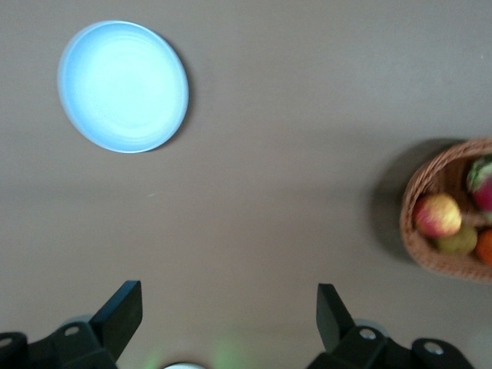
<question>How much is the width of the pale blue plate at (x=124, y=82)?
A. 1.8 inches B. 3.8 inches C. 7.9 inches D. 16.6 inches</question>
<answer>C</answer>
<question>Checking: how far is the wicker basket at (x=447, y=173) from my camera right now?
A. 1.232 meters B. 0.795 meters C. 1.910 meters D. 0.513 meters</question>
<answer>D</answer>
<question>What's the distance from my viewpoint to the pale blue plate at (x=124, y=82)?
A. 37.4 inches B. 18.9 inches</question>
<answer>B</answer>
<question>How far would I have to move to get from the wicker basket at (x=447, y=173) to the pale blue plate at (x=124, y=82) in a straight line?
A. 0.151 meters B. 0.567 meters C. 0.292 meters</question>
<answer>B</answer>
